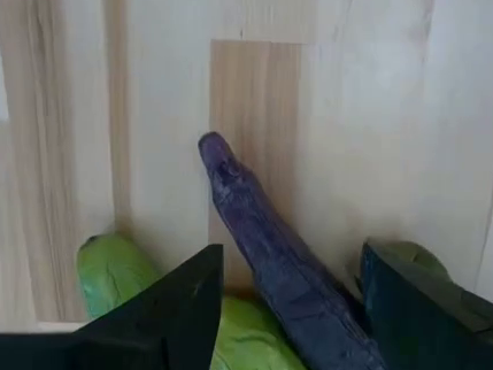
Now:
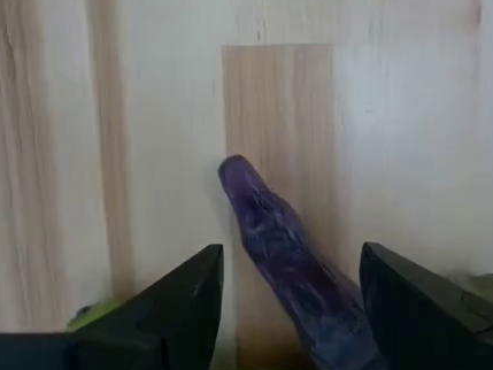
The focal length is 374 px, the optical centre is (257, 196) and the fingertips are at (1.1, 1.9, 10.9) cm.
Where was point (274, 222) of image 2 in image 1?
[237, 186]
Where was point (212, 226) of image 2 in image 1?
[193, 182]
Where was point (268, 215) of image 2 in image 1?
[233, 181]
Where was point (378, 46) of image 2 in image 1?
[340, 48]
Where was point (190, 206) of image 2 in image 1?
[176, 165]
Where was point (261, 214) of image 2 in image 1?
[227, 179]
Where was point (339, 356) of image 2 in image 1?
[278, 289]
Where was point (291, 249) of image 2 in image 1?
[249, 206]
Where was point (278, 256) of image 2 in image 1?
[239, 210]
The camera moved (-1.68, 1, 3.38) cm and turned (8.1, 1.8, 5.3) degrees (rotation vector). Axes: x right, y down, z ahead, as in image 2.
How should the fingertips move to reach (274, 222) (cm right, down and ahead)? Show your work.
In image 1: (237, 186)
Lens distortion: small
Corrected for the turn = (237, 186) rotated by (-8.1, -1.8, -5.3) degrees = (227, 241)
Shift in x = 227 - 274 = -47 px
Pixels from centre = 227 - 257 = -30 px
Depth = (focal length · move right - pixels from centre · move ahead) / shift = (374 · (-1.68) - (-30) · 3.38) / (-47) = (-628.32 - (-101.4)) / (-47) = -526.92 / (-47) = 11.2 cm
Right of the camera = (x - centre x) · depth / focal length = (274 - 257) · 11.2 / 374 = 0.5 cm
Down from the camera = (y - centre y) · depth / focal length = (222 - 196) · 11.2 / 374 = 0.8 cm
Offset = (right, down, depth) - fingertips = (0.5, 0.8, 11.2) - (1.1, 1.9, 10.9) = (-0.6, -1.1, 0.3) cm
Would the fingertips close on that exact spot? maybe
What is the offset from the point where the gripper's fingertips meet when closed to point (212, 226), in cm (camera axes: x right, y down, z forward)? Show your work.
In image 1: (193, 182)
Lens distortion: small
Corrected for the turn = (193, 182) rotated by (-8.1, -1.8, -5.3) degrees = (182, 242)
Shift in x = 182 - 212 = -30 px
Pixels from centre = 182 - 257 = -75 px
Depth = (focal length · move right - pixels from centre · move ahead) / shift = (374 · (-1.68) - (-75) · 3.38) / (-30) = (-628.32 - (-253.5)) / (-30) = -374.82 / (-30) = 12.5 cm
Right of the camera = (x - centre x) · depth / focal length = (212 - 257) · 12.5 / 374 = -1.5 cm
Down from the camera = (y - centre y) · depth / focal length = (226 - 196) · 12.5 / 374 = 1.0 cm
Offset = (right, down, depth) - fingertips = (-1.5, 1.0, 12.5) - (1.1, 1.9, 10.9) = (-2.6, -0.9, 1.6) cm
Would the fingertips close on that exact spot? no
